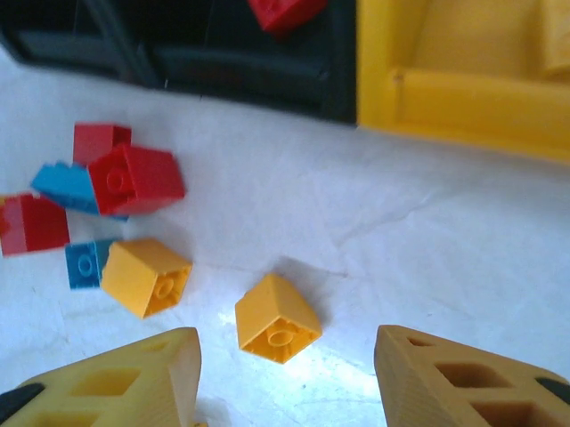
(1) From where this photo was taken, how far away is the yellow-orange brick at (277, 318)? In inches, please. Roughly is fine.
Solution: 7 in
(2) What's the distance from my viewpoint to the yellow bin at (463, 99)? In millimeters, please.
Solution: 121 mm
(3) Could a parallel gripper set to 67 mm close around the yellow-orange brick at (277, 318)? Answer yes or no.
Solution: yes
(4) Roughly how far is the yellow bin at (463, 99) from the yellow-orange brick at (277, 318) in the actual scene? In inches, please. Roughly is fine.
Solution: 5 in
